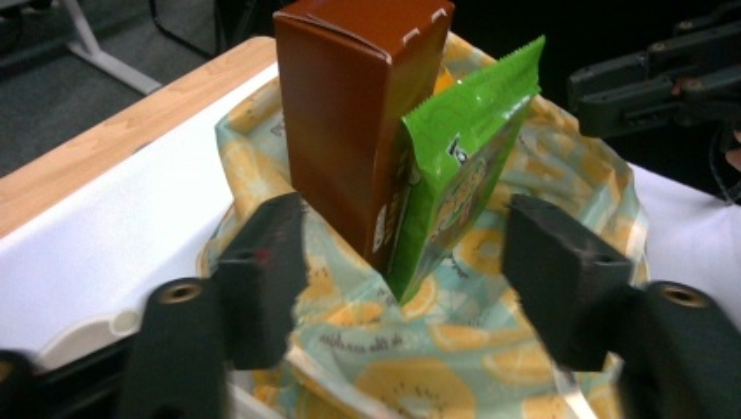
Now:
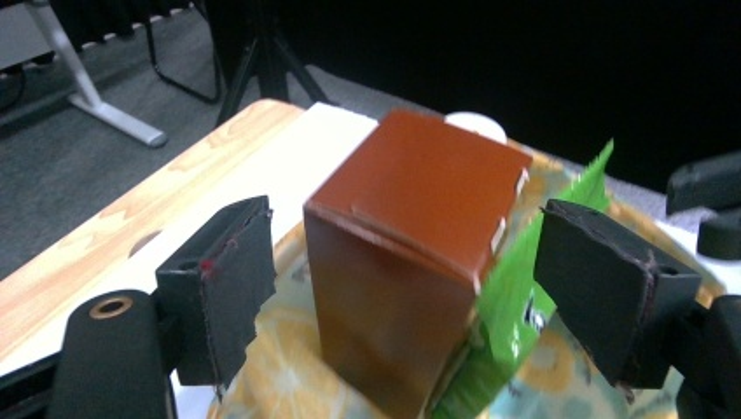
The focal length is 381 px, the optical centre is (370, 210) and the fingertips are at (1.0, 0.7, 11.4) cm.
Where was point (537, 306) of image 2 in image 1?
[461, 146]
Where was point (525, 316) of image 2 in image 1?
[449, 150]
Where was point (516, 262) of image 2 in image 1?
[443, 104]
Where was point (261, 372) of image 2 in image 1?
[240, 179]
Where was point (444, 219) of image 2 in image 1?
[373, 23]
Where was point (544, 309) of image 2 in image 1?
[467, 150]
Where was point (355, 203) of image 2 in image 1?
[309, 10]
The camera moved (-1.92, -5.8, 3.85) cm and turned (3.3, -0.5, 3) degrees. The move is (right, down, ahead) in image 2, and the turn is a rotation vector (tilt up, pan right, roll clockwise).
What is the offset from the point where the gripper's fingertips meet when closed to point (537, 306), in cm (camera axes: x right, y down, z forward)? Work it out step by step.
Same point in image 1: (461, 146)
Lens distortion: small
Without the rotation = (461, 146) rotated by (-3.3, 0.5, -3) degrees = (461, 164)
Shift in y = 164 − 306 = -142 px
Pixels from centre = 164 − 210 = -46 px
Depth = (focal length × move down − pixels from centre × move ahead) ÷ shift = (381 × (-5.8) − (-46) × 3.85) ÷ (-142) = (-2209.8 − (-177.1)) ÷ (-142) = -2032.7 ÷ (-142) = 14.3 cm
Right of the camera = (x − centre x) × depth ÷ focal length = (537 − 370) × 14.3 ÷ 381 = 6.3 cm
Down from the camera = (y − centre y) × depth ÷ focal length = (306 − 210) × 14.3 ÷ 381 = 3.6 cm
Offset = (right, down, depth) − fingertips = (6.3, 3.6, 14.3) − (1.0, 0.7, 11.4) = (5.3, 2.9, 2.9) cm
Would the fingertips close on that exact spot? no
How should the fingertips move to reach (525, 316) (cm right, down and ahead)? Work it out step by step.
Same point in image 1: (449, 150)
Lens distortion: small
Without the rotation = (449, 150) rotated by (-3.3, 0.5, -3) degrees = (449, 168)
Shift in y = 168 − 316 = -148 px
Pixels from centre = 168 − 210 = -42 px
Depth = (focal length × move down − pixels from centre × move ahead) ÷ shift = (381 × (-5.8) − (-42) × 3.85) ÷ (-148) = (-2209.8 − (-161.7)) ÷ (-148) = -2048.1 ÷ (-148) = 13.8 cm
Right of the camera = (x − centre x) × depth ÷ focal length = (525 − 370) × 13.8 ÷ 381 = 5.6 cm
Down from the camera = (y − centre y) × depth ÷ focal length = (316 − 210) × 13.8 ÷ 381 = 3.8 cm
Offset = (right, down, depth) − fingertips = (5.6, 3.8, 13.8) − (1.0, 0.7, 11.4) = (4.6, 3.1, 2.4) cm
Would the fingertips close on that exact spot? no
